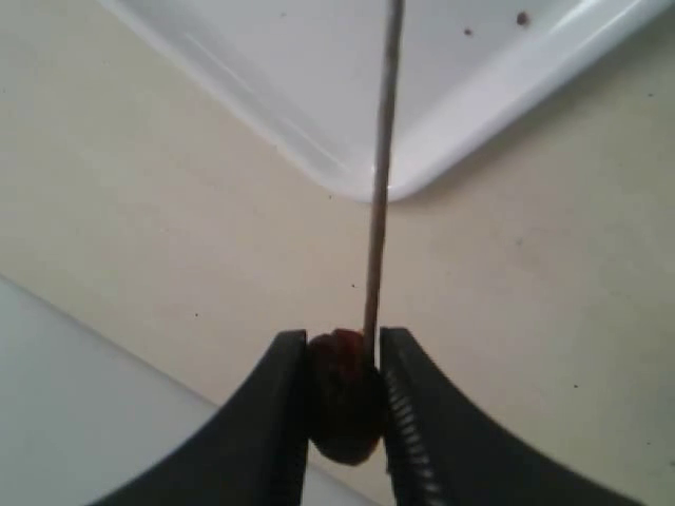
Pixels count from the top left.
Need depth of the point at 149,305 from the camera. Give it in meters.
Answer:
0.334
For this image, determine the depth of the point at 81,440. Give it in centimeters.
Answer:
34.8
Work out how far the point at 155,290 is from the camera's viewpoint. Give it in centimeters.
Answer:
32.1
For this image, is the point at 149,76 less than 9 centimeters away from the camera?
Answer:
no
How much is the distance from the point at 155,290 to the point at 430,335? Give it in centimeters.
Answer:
17.0
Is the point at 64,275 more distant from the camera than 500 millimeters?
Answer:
no
